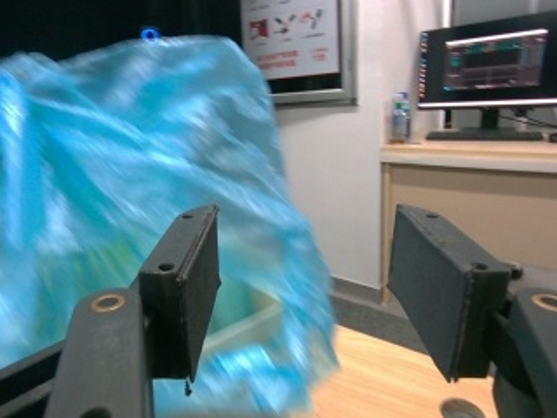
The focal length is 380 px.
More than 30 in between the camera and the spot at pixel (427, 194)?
yes
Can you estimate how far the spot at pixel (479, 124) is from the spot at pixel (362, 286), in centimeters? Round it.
95 cm
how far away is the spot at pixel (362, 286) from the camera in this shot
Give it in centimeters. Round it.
180 cm
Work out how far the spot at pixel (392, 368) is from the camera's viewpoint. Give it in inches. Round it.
21 in
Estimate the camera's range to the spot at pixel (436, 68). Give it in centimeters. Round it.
172 cm
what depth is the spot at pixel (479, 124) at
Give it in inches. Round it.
71 in
